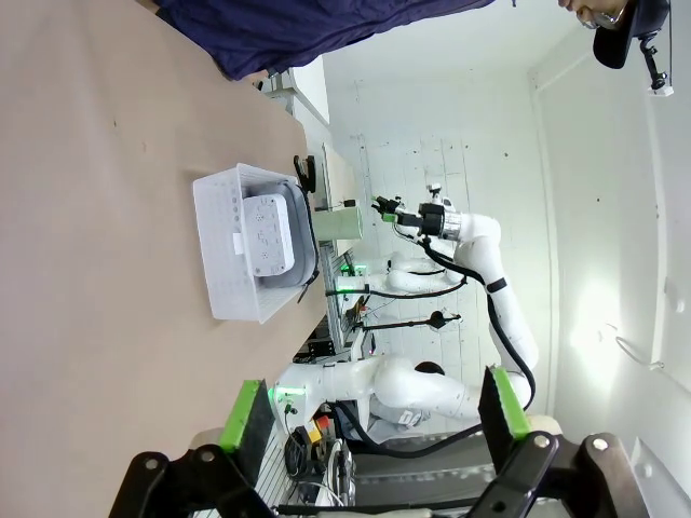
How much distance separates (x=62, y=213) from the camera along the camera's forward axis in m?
0.265

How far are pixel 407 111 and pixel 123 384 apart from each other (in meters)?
4.111

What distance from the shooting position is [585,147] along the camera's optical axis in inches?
105.51

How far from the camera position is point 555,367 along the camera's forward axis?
387.8cm

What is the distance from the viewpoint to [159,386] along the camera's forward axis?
386 mm

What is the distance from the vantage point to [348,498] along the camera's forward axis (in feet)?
4.519

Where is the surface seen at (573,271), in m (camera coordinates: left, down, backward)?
(-2.055, -0.074, -3.242)

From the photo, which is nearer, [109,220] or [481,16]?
[109,220]

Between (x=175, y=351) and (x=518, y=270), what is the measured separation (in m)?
3.940

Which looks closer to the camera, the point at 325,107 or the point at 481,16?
the point at 325,107

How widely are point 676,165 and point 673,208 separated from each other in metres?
0.262

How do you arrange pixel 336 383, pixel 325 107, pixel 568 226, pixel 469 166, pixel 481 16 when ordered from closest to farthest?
pixel 336 383 < pixel 325 107 < pixel 481 16 < pixel 568 226 < pixel 469 166

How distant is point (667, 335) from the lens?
188.4 cm

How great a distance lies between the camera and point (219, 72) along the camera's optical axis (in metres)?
0.591

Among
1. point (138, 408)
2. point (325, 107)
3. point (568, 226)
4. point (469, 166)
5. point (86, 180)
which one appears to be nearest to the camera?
point (86, 180)

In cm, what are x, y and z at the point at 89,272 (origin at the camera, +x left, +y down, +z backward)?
(24.0, -0.6, -29.9)

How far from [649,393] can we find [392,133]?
11.258 ft

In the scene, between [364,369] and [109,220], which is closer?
[109,220]

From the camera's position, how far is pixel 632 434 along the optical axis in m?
2.245

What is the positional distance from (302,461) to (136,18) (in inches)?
49.09

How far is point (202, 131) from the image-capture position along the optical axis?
20.88 inches

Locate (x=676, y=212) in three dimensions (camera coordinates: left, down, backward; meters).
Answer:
(-1.895, -0.395, -1.709)

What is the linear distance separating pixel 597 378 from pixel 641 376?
69.9cm
